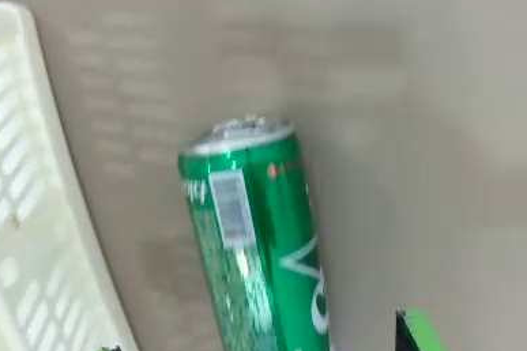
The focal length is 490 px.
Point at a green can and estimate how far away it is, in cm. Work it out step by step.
Pixel: (258, 272)
Endpoints: (207, 281), (318, 255)
Span in the image = sqrt((318 - 207)^2 + (281 - 255)^2) = 114 px
Actual span ≈ 4.7 cm
Depth = focal length * actual span / span in the image = 490 * 4.7 / 114 = 20.2 cm
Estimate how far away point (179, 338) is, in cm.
26.3
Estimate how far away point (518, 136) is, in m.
0.20
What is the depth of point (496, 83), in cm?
19.6
